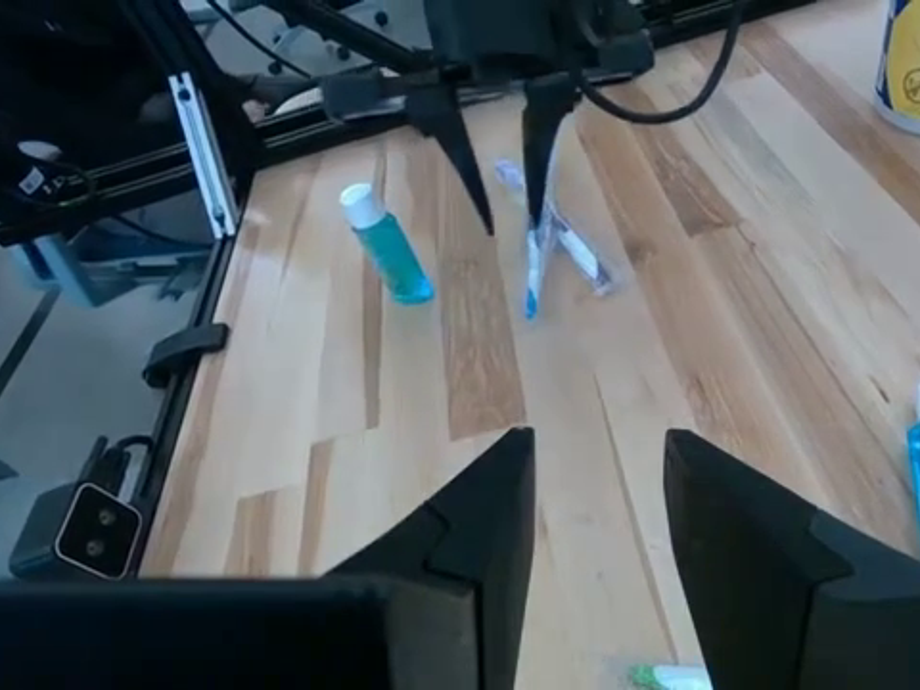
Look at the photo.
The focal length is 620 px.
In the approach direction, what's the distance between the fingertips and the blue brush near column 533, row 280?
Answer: 12.1 in
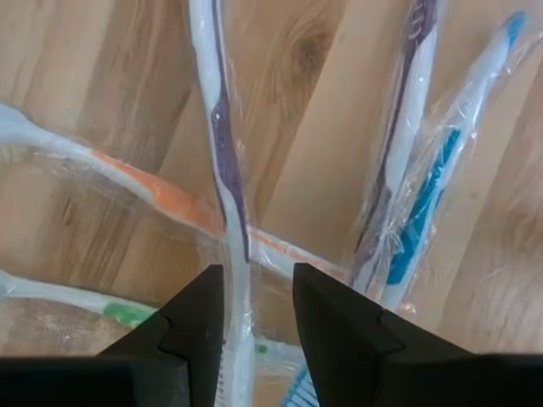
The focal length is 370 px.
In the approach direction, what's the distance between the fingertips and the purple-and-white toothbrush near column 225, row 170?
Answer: 1.4 in
